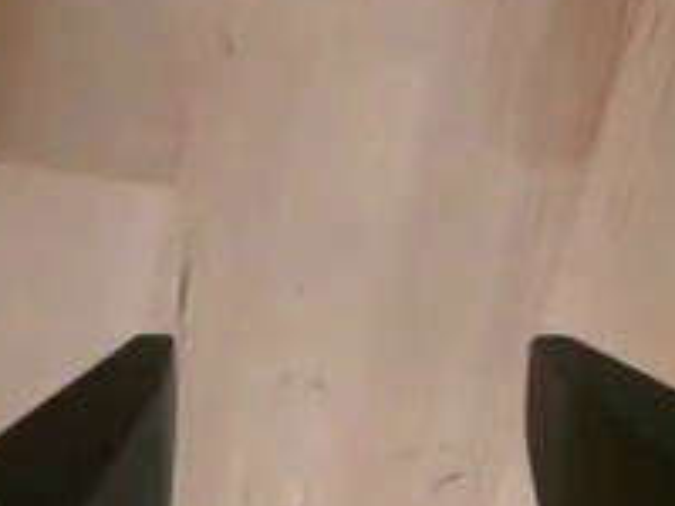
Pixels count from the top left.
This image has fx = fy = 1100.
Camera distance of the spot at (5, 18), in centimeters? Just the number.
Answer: 17.6
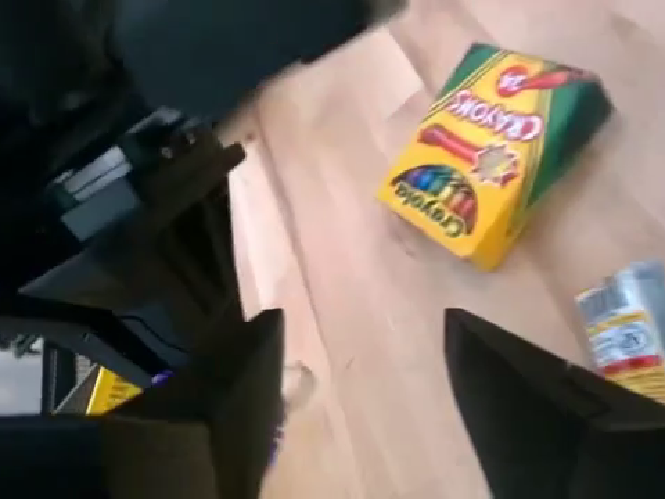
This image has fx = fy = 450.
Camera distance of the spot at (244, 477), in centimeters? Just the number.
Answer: 7.4
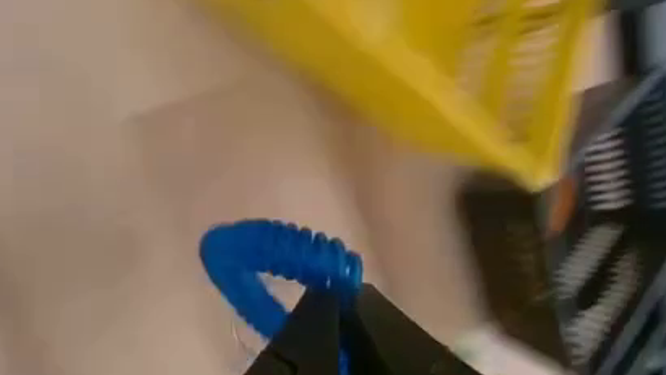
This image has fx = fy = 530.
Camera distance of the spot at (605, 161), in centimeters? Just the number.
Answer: 34.0
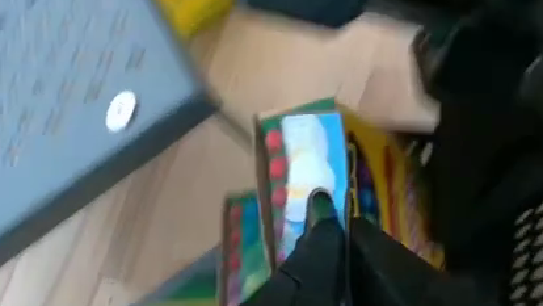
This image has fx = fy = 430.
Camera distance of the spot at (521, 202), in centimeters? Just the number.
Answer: 14.8
